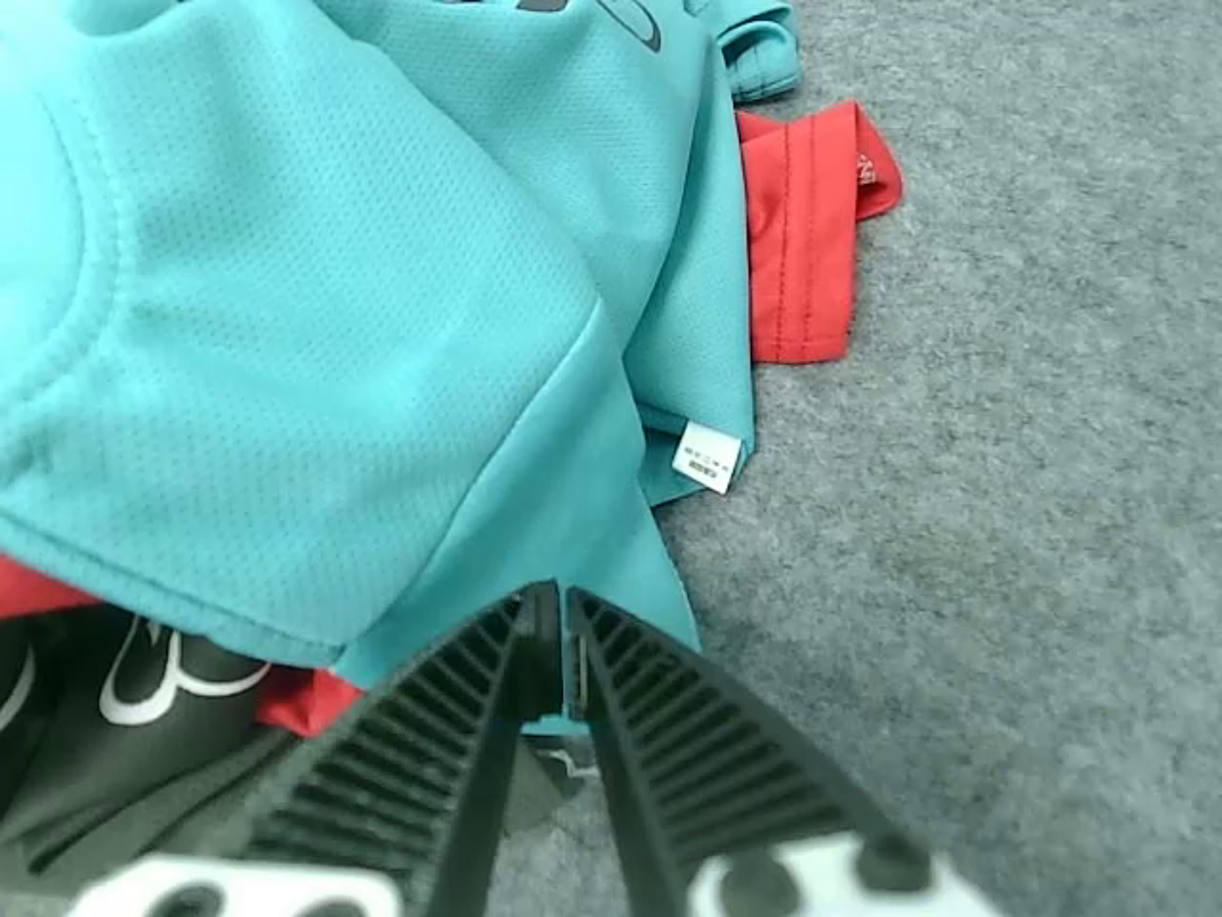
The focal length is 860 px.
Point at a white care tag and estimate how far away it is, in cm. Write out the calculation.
Position in the image: (707, 459)
Endpoints: (679, 447), (734, 468)
Size in the image = sqrt((734 - 679)**2 + (468 - 447)**2) = 59 px
Real size ~ 1.4 cm
Distance from the camera = focal length * real size / size in the image = 860 * 1.4 / 59 = 20.4 cm
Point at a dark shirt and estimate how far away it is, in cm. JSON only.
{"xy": [115, 719], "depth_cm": 13.9}
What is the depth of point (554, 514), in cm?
14.4
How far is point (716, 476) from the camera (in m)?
0.192
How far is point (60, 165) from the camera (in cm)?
10.6
